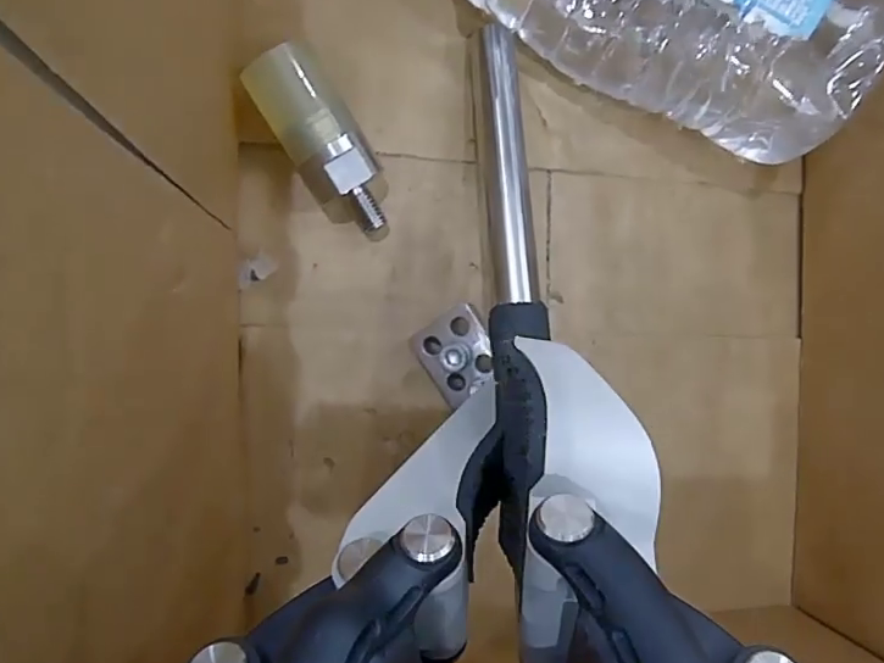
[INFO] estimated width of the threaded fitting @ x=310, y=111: 2.3 centimetres.
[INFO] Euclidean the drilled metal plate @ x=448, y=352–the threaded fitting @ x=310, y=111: 8.7 centimetres.
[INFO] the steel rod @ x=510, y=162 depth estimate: 19.3 centimetres.
